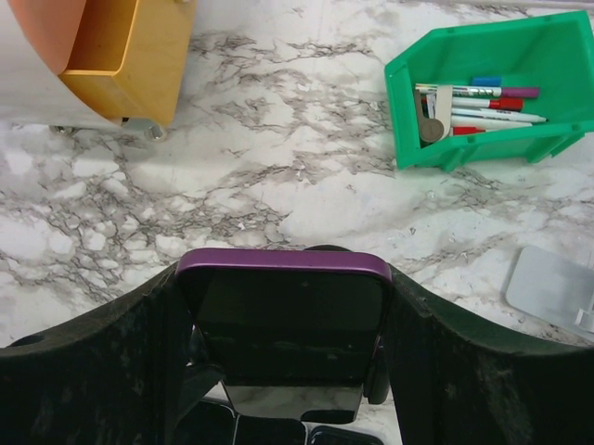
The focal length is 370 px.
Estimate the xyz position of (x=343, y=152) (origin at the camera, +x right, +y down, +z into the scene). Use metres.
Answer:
(0.050, -0.082, 0.412)

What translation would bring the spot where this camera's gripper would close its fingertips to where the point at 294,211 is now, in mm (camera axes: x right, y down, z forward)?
(0, -34, 254)

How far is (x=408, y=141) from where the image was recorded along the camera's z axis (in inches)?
14.40

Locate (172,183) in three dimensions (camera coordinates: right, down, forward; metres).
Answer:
(-0.149, -0.049, 0.424)

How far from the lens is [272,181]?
1.354 ft

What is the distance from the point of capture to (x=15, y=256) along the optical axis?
424 mm

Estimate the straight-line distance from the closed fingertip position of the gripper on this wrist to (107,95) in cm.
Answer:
22.9

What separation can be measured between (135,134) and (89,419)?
0.429 m

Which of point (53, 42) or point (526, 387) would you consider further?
point (53, 42)

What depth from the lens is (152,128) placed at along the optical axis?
415mm

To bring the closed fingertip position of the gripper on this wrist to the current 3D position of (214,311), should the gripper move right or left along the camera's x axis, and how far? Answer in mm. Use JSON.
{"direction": "left", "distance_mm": 24}

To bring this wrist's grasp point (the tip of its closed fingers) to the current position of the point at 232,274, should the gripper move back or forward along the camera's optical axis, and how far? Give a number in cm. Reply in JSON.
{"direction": "back", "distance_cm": 3.6}

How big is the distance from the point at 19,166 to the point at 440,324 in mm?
537

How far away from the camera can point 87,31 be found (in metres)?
0.292

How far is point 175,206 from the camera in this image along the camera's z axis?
1.370 ft

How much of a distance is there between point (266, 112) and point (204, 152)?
0.087 m

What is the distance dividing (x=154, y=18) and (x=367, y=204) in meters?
0.261

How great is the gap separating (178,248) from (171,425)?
1.014ft

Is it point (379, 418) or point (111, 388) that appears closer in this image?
point (111, 388)

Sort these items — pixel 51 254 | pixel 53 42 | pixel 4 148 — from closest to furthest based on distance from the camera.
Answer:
pixel 53 42, pixel 51 254, pixel 4 148

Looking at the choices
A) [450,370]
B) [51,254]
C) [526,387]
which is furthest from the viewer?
[51,254]

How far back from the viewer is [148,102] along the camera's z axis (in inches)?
11.59

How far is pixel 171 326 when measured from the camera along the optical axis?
0.115 meters

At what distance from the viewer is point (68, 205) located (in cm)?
43.1

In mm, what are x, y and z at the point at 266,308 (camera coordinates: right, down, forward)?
(-11, 29, 126)

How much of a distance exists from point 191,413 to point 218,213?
8.21 inches
